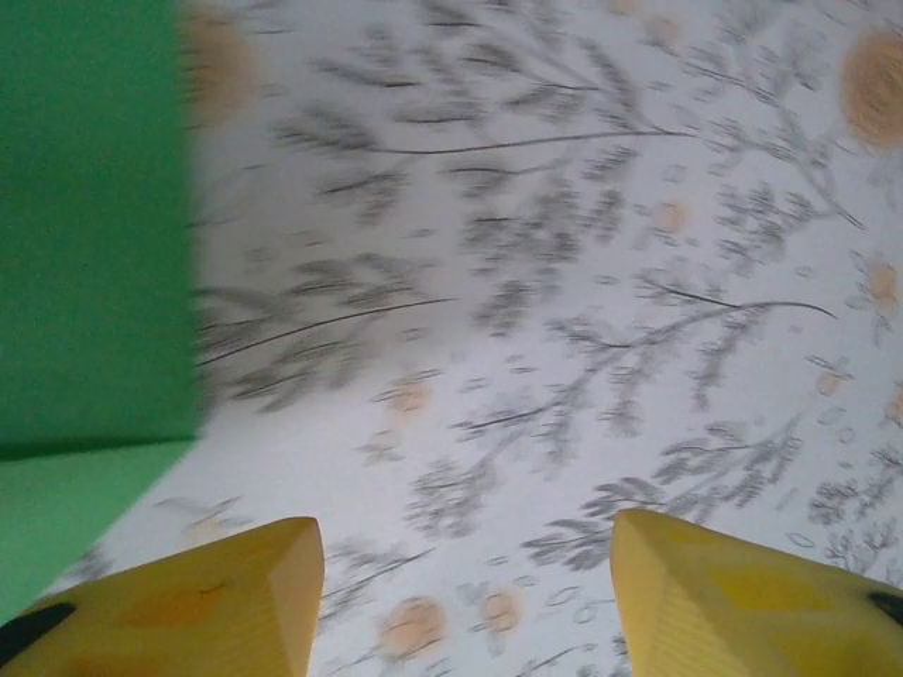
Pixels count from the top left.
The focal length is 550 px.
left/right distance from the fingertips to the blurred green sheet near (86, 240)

left by 0.088 m

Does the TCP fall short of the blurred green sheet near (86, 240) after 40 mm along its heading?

yes

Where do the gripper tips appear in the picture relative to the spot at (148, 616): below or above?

above

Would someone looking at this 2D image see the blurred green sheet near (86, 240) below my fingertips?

no

